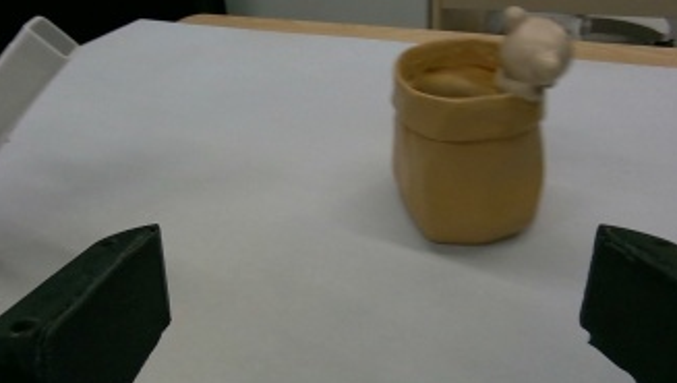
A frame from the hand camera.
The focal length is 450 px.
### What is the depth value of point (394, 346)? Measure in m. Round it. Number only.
0.18

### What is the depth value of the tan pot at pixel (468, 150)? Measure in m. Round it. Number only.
0.19

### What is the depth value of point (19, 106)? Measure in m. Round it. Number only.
0.20

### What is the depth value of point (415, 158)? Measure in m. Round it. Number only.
0.21

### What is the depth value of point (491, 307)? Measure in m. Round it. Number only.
0.19

